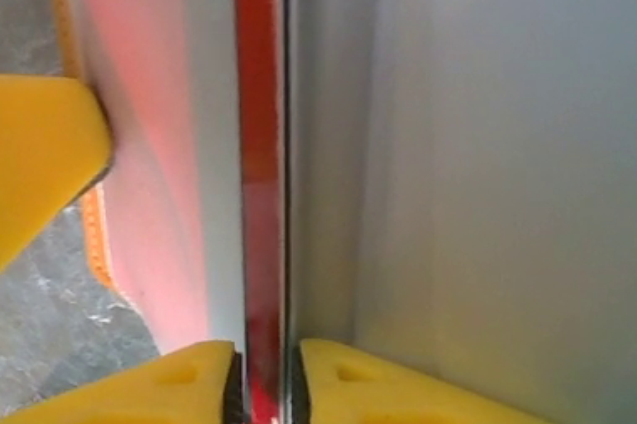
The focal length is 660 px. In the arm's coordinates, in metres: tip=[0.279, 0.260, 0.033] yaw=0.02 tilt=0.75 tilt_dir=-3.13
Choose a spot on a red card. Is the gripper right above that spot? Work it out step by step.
Red card: pixel (255, 146)
Where the gripper would land: (267, 368)
Offset right in the image ≈ -0.003 m
Offset up in the image ≈ 0.034 m
Image right, in the arm's axes = (cos(yaw), sin(yaw)) = (cos(0.02), sin(0.02)) = (1.000, 0.020)
Image up, in the arm's axes = (-sin(yaw), cos(yaw)) = (-0.020, 1.000)
Move = offset right × image right + offset up × image up = -0.003 × (1.000, 0.020) + 0.034 × (-0.020, 1.000) = (-0.004, 0.034) m
New position = tip + move = (0.279, 0.260) + (-0.004, 0.034) = (0.275, 0.294) m
Distance to move = √((-0.004)² + 0.034²) = 0.034 m
Lined up (within 0.02 m)? 0.034 ≥ 0.02, so no
